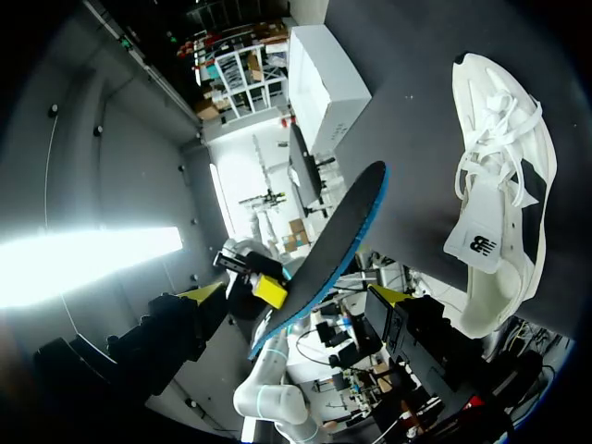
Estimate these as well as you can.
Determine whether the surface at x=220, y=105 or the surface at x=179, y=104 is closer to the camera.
The surface at x=179, y=104, I think.
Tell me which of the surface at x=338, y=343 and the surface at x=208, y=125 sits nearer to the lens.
Pretty sure it's the surface at x=338, y=343.
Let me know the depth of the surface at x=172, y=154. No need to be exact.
It's roughly 3.9 meters from the lens.
